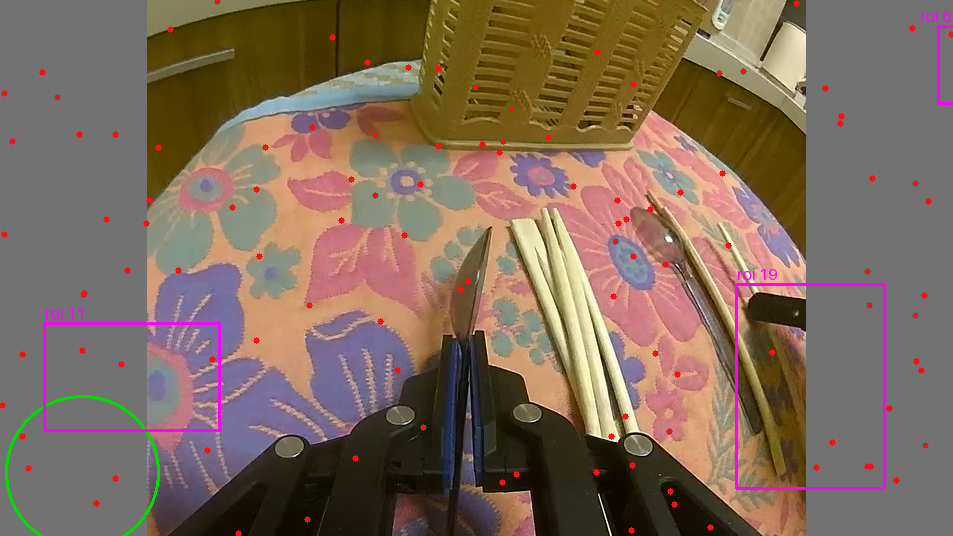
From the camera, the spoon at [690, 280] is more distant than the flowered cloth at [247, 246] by 2.3 in.
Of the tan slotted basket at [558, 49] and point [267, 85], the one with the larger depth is point [267, 85].
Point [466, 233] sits 6.9 in from the camera.
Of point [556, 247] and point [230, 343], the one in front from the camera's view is point [230, 343].
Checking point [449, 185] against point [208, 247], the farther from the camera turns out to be point [449, 185].
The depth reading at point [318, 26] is 10.2 in.
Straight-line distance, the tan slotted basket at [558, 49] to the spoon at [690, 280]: 6.4 in.
